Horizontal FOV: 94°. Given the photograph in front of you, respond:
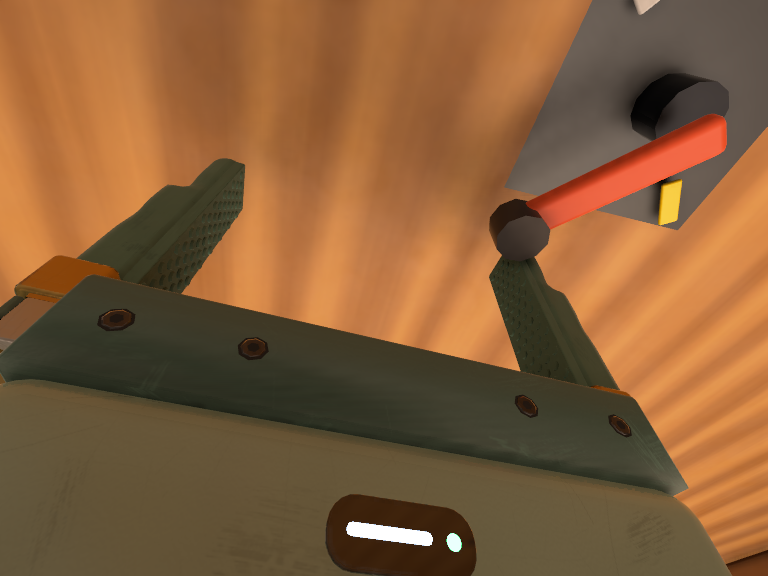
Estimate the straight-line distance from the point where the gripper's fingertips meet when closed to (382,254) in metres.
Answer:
0.04

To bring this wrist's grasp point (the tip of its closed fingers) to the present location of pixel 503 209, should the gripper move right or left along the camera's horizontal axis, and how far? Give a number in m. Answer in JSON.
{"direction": "right", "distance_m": 0.048}

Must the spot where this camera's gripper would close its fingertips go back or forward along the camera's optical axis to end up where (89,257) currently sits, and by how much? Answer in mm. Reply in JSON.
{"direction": "back", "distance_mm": 72}

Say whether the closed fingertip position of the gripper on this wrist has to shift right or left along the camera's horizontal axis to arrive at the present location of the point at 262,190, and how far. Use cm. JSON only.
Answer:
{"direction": "left", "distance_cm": 5.6}

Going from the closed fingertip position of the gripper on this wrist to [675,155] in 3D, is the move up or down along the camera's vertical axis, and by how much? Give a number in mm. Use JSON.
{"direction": "up", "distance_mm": 18}

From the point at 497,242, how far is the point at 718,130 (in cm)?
7.5

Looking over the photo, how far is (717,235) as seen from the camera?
0.595ft

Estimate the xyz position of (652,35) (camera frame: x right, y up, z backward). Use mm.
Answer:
(98, 92, -130)

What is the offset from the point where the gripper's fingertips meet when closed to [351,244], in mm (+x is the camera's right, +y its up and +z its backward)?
(-15, -3, -39)

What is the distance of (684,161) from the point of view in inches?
4.77

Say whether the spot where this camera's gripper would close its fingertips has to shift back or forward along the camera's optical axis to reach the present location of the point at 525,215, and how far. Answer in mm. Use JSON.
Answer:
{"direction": "back", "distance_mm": 22}

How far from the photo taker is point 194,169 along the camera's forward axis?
0.545ft

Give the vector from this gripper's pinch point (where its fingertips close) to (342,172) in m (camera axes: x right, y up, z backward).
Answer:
(-0.017, 0.027, -0.015)

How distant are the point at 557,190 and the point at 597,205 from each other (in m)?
0.02

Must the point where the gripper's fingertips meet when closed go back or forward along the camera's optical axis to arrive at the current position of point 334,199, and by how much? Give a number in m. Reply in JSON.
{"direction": "forward", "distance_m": 0.023}

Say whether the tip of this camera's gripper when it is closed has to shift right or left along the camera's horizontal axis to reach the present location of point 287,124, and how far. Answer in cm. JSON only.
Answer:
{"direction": "left", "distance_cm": 3.9}

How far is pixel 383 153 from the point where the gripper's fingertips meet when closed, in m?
0.04

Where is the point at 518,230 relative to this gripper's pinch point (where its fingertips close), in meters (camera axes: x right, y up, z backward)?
(0.052, -0.005, 0.018)

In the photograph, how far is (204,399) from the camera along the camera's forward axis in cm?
5.0
